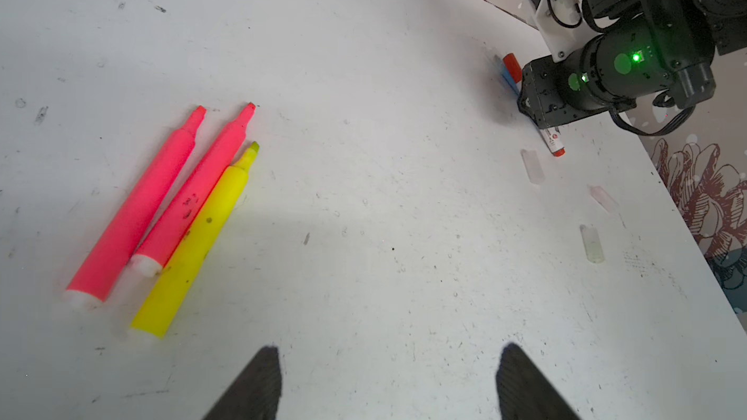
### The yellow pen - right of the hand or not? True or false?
False.

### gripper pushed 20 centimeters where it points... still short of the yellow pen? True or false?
False.

